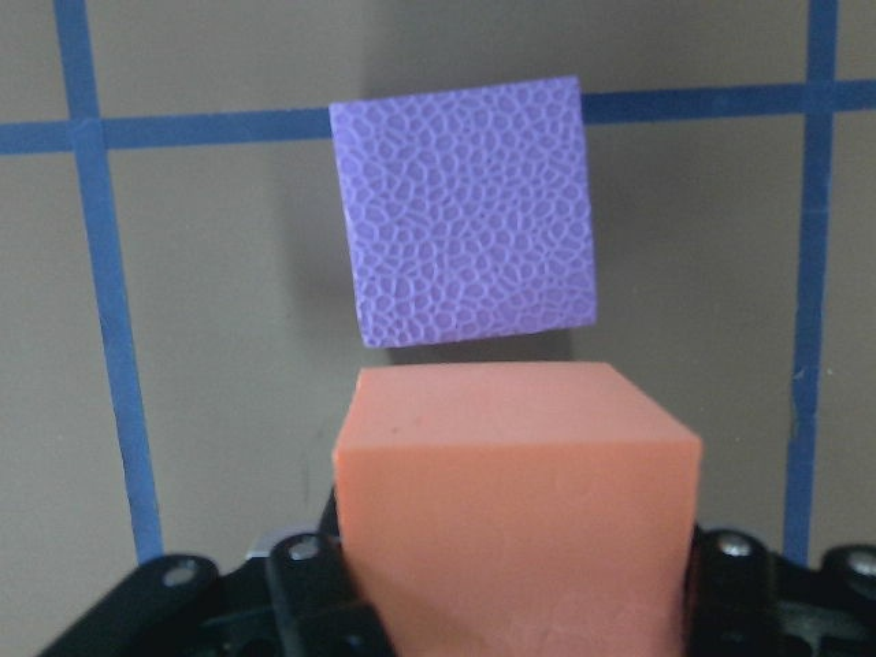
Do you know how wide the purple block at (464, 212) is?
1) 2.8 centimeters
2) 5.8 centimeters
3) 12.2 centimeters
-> 2
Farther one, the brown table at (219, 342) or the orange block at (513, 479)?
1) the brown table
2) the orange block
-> 1
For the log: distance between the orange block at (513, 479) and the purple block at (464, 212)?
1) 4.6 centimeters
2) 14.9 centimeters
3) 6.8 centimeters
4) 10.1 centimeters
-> 3
